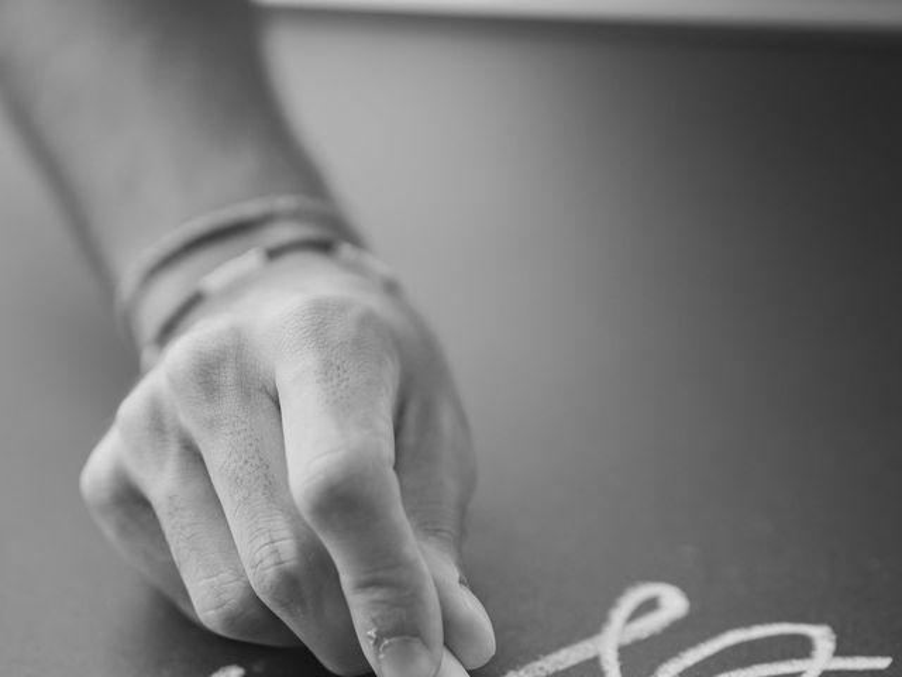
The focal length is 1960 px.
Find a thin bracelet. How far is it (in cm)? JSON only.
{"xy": [254, 265], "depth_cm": 48.4}
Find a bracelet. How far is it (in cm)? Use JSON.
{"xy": [244, 260], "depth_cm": 48.6}
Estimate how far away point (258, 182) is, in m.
0.52
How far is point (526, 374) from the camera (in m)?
0.53
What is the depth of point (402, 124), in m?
0.67
